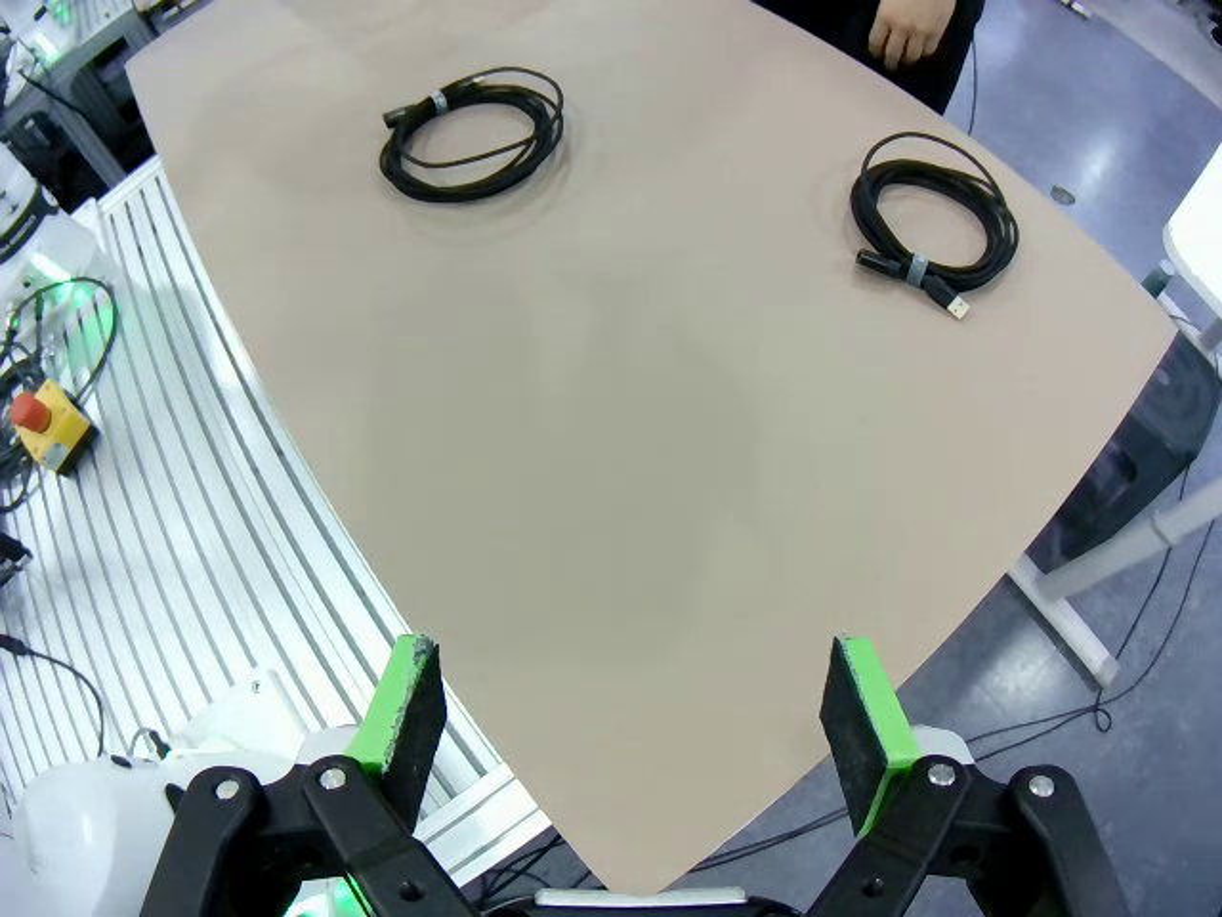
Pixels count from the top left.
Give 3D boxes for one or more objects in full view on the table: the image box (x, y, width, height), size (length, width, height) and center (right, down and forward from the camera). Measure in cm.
1. coiled black cable: [850, 132, 170, 187]; [16.0, 13.5, 1.9]; [24.8, -18.4, 46.9] cm

